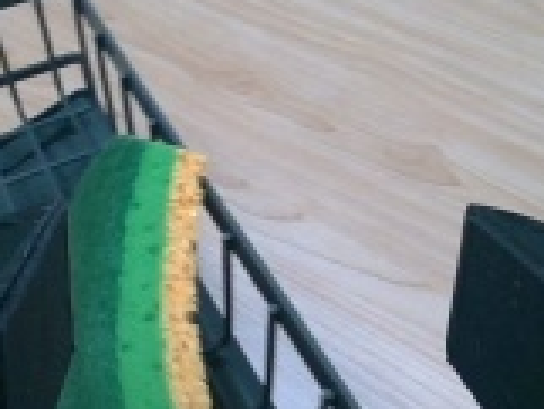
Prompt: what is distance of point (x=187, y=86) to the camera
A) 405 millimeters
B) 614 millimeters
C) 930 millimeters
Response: A

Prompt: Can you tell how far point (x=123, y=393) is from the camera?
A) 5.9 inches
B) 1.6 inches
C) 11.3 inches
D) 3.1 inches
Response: A

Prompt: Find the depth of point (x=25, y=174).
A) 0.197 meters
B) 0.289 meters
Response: B

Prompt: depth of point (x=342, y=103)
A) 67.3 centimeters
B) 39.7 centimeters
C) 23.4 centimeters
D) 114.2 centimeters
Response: B

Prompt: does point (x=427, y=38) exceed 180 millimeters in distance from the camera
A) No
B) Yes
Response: B

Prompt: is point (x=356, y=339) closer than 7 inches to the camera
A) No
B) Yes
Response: A

